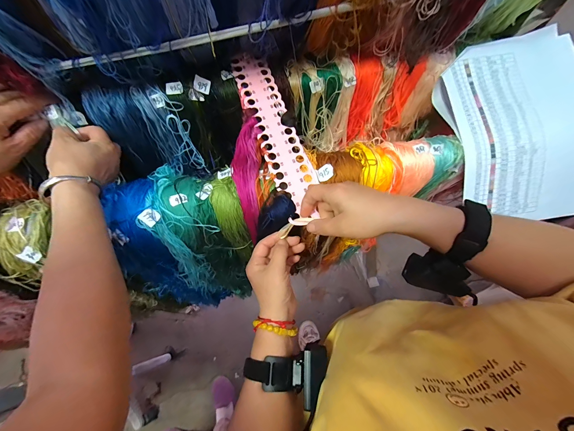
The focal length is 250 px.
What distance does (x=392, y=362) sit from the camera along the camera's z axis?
0.211m

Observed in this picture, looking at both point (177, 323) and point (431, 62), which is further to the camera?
point (177, 323)

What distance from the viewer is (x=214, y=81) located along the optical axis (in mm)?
386

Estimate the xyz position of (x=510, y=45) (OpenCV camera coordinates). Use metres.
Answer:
(0.372, -0.283, 0.414)

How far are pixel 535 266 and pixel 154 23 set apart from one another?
47.3 centimetres

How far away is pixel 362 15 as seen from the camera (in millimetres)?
337

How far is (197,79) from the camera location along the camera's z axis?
0.376 metres

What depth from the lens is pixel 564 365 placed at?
6.51 inches

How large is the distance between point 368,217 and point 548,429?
0.186 meters

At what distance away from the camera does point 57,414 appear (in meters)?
0.165

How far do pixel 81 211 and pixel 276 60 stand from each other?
1.114 feet

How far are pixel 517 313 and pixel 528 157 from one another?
0.954 feet

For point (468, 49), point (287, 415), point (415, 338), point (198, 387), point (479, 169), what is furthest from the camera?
point (198, 387)

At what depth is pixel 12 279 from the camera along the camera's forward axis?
33.7cm

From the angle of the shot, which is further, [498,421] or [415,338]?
[415,338]

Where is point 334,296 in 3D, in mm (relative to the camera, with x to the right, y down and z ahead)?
(245, 419, 1296)

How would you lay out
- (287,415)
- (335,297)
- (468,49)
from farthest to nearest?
(335,297) → (468,49) → (287,415)

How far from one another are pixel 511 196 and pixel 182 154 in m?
0.547

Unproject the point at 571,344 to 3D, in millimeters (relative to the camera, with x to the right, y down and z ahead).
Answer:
(200, 90, 176)

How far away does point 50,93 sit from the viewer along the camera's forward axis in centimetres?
33.2

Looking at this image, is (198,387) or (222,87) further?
(198,387)

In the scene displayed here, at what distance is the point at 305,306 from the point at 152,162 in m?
1.005

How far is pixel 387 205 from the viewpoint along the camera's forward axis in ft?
0.860
